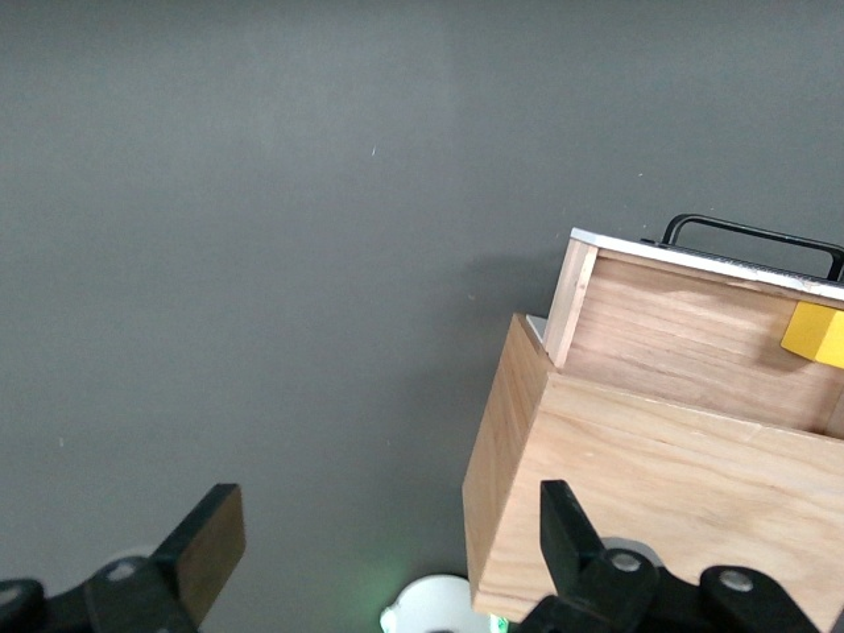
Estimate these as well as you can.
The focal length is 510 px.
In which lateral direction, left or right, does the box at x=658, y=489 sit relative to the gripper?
right
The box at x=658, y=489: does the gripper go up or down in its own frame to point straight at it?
down
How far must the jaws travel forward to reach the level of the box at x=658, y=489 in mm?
281 mm
